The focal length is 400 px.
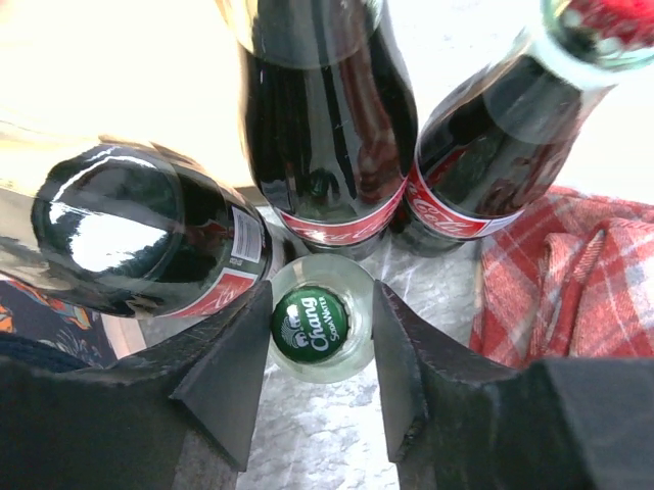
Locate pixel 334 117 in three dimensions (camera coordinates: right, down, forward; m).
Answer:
(0.000, -0.028, 0.091)

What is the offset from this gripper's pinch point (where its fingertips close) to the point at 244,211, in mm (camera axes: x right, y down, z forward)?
(-30, -31, 11)

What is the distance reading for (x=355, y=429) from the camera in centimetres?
29.2

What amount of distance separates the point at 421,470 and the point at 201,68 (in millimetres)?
345

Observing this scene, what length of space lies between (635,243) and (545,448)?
0.923 ft

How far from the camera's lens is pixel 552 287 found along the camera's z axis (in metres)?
0.272

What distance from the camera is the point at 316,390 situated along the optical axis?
0.298m

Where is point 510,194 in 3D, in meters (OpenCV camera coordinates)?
(0.063, -0.017, 0.143)

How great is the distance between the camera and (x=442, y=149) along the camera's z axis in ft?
0.478

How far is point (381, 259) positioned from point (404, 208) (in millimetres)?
97

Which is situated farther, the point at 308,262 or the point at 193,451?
the point at 308,262

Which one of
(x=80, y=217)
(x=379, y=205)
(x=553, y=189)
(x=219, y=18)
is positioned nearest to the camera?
(x=80, y=217)

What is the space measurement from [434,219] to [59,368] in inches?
6.64

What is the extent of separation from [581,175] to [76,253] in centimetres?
33.4

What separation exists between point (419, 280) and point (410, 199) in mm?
126

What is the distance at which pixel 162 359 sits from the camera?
0.078 meters

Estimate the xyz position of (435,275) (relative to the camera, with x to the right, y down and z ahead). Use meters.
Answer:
(0.077, 0.024, 0.305)

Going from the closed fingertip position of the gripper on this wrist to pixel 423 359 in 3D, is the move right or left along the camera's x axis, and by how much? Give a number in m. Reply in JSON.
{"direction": "right", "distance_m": 0.023}

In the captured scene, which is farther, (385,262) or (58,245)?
(385,262)

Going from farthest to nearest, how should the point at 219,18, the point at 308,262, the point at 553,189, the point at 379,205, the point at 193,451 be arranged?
the point at 219,18, the point at 553,189, the point at 308,262, the point at 379,205, the point at 193,451

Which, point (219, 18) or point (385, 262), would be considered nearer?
point (385, 262)

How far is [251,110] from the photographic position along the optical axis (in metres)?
0.096

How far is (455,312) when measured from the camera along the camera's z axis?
30.0 centimetres

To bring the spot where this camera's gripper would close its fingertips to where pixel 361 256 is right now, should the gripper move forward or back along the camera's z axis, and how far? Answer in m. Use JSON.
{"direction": "forward", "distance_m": 0.125}

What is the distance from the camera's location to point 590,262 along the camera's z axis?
26.6 cm

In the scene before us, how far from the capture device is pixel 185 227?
0.391 ft

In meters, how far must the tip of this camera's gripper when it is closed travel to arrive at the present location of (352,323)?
0.016
